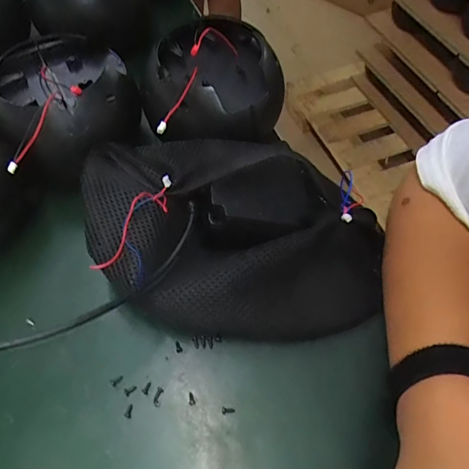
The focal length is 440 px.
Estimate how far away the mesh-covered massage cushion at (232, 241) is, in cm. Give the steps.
Edge pixels: (85, 241), (383, 241)
Physical size: about 23.0 cm
Size in the image = 383 - 85 = 298 px
Distance from the camera = focal length * physical size / size in the image = 440 * 23.0 / 298 = 34.0 cm
